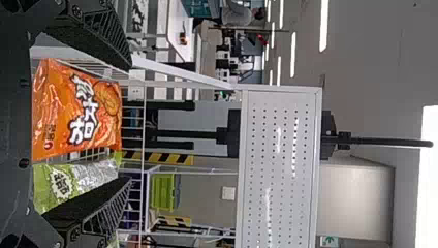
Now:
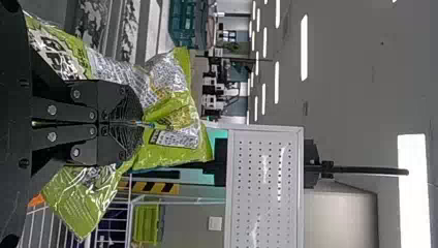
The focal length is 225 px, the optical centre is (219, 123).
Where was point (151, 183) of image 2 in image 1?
[166, 154]
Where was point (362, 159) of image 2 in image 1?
[381, 133]
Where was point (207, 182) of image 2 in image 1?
[220, 153]
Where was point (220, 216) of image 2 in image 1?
[233, 186]
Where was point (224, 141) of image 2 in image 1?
[237, 111]
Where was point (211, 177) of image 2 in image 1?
[224, 147]
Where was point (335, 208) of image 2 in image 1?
[349, 181]
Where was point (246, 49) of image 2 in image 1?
[261, 19]
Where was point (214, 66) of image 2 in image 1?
[227, 39]
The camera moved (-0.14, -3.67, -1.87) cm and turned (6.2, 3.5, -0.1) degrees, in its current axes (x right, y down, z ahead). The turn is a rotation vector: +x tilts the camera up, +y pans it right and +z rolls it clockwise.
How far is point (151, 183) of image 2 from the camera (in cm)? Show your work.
Same point in image 1: (166, 154)
Lens distortion: small
Corrected for the turn = (166, 154) rotated by (-6.2, -3.5, 0.1) degrees = (150, 180)
Disparity in y = 180 - 183 = -3 px, too small to triangulate
Depth by eye: about 226.0 cm
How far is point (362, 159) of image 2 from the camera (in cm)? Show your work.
Same point in image 1: (381, 133)
Lens distortion: small
Corrected for the turn = (381, 133) rotated by (-6.2, -3.5, 0.1) degrees = (362, 157)
Disparity in y = 157 - 159 = -2 px, too small to triangulate
Depth by eye: about 240.7 cm
